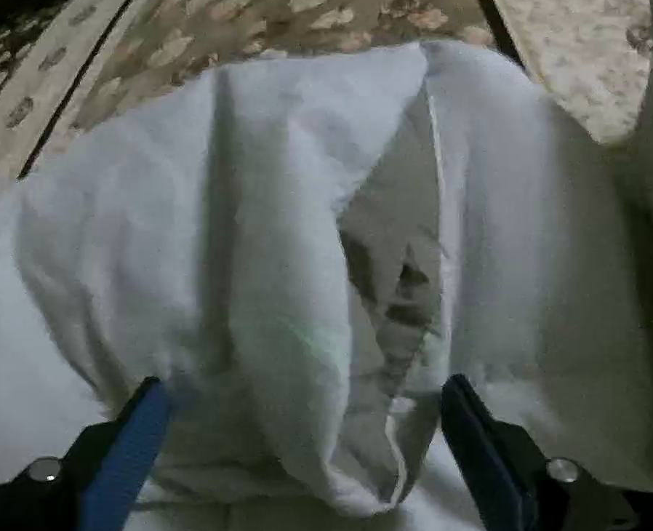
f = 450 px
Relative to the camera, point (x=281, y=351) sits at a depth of 0.11 m.
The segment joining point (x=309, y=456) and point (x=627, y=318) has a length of 0.11 m.
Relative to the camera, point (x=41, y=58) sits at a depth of 0.47 m.
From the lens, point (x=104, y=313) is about 0.13 m away.
